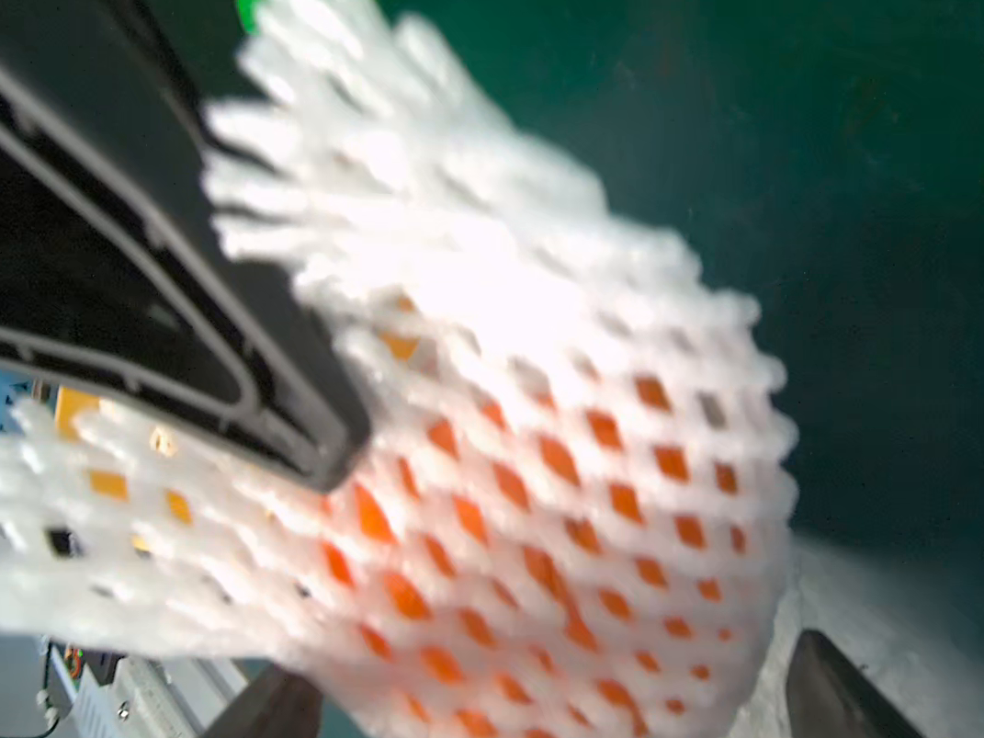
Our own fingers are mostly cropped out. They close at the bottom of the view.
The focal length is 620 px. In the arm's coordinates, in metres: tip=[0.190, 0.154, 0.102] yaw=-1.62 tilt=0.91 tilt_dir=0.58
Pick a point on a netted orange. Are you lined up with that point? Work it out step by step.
Netted orange: pixel (516, 556)
Going straight down, the gripper lands at: (542, 682)
Error right in the picture ≈ 0.003 m
Error up in the picture ≈ 0.018 m
Picture right, in the arm's axes = (cos(yaw), sin(yaw)) = (cos(-1.62), sin(-1.62)) = (-0.049, -0.999)
Picture up, in the arm's axes = (-sin(yaw), cos(yaw)) = (0.999, -0.049)
Move = error right × picture right + error up × picture up = 0.003 × (-0.049, -0.999) + 0.018 × (0.999, -0.049) = (0.018, -0.004) m
New position = tip + move = (0.190, 0.154) + (0.018, -0.004) = (0.208, 0.150) m
Distance to move = √(0.018² + (-0.004)²) = 0.018 m
Lined up (within 0.02 m)? 0.018 < 0.02, so yes
